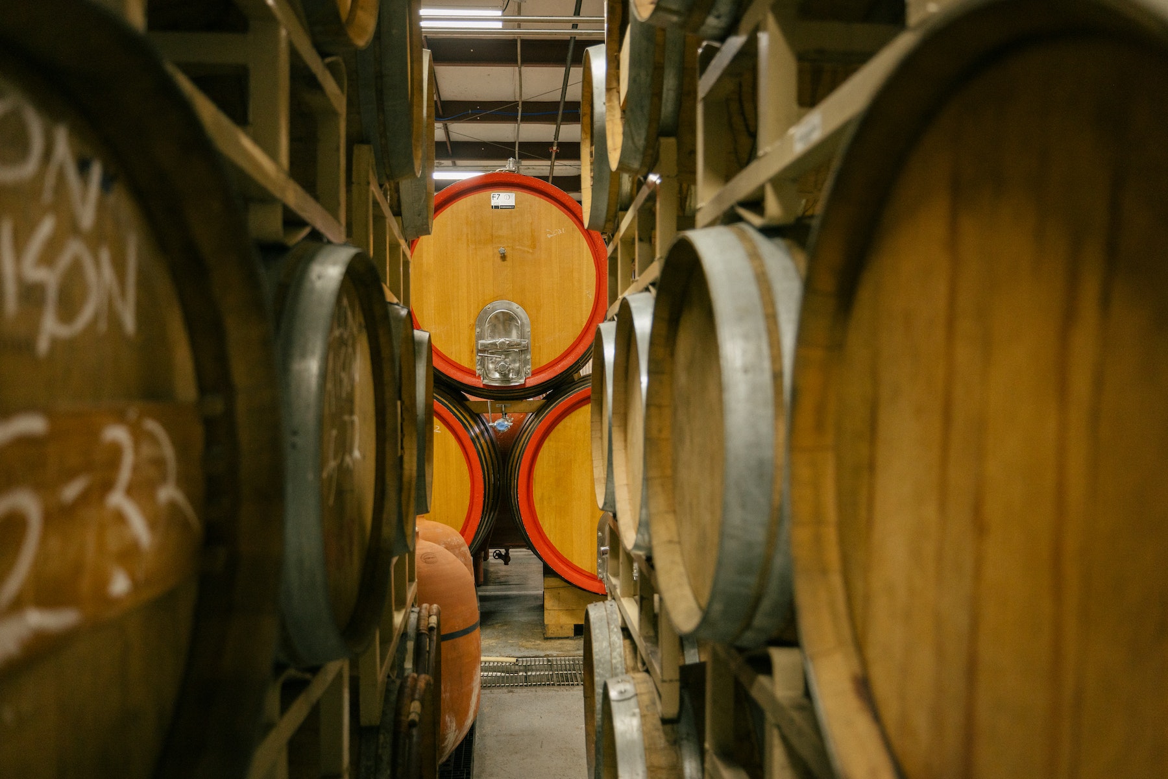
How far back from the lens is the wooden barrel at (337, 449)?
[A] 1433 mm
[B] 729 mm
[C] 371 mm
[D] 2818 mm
A
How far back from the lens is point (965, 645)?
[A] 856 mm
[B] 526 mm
A
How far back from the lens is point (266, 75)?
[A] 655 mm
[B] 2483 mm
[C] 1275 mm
C
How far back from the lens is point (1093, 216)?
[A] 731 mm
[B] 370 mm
A
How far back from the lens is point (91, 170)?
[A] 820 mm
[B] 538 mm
A
